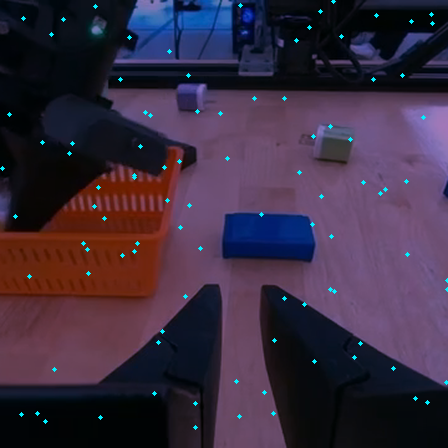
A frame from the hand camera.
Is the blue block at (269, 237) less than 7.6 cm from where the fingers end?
No
